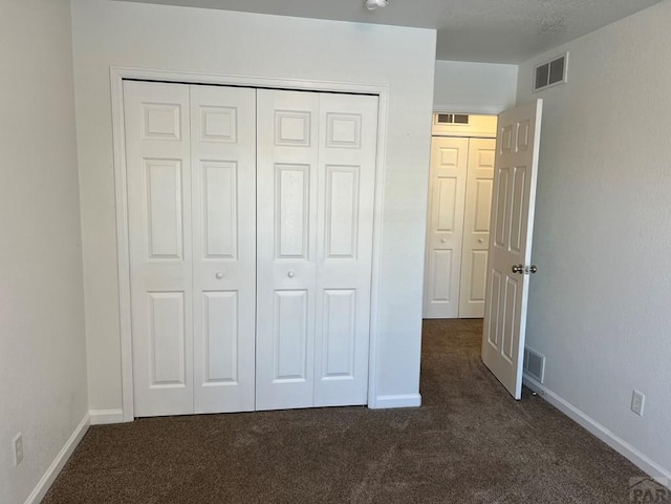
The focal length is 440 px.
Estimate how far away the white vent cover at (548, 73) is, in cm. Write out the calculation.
Opposite edges: (567, 51), (534, 90)
Physical size ≈ 35.9 cm
Size in the image = √((567 - 534)² + (90 - 51)²) = 51 px
Distance from the camera = focal length · physical size / size in the image = 440 · 35.9 / 51 = 309.7 cm
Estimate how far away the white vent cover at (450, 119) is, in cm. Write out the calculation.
Opposite edges: (436, 118), (468, 119)
Physical size ≈ 35.2 cm
Size in the image = √((468 - 436)² + (119 - 118)²) = 32 px
Distance from the camera = focal length · physical size / size in the image = 440 · 35.2 / 32 = 484.0 cm
